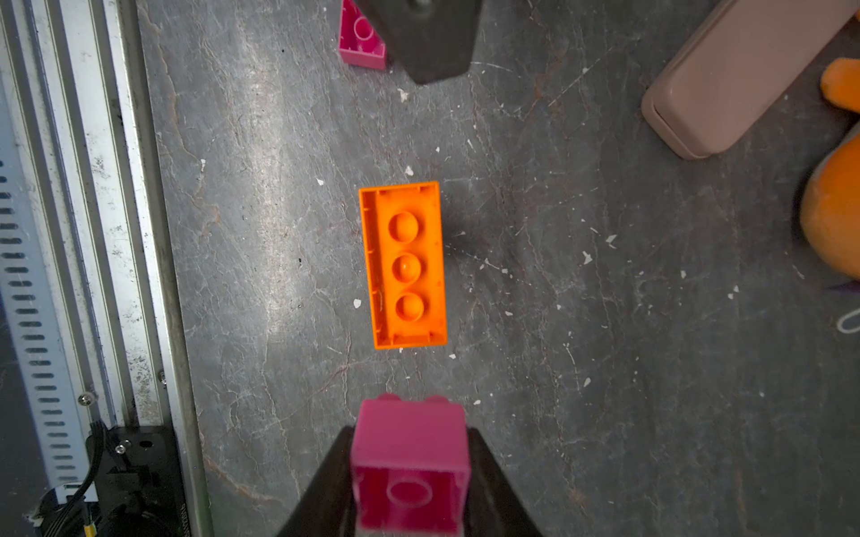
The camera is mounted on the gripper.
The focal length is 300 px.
With a depth crop keeping only points closer than some threshold, which of the orange brick at (401, 215) or the red block at (410, 465) could be kept while the other is removed? -> the red block
If the arm drove the camera straight at either of the red block at (410, 465) or the orange brick at (401, 215) at the same speed, which would leave more time to stop before impact? -> the orange brick
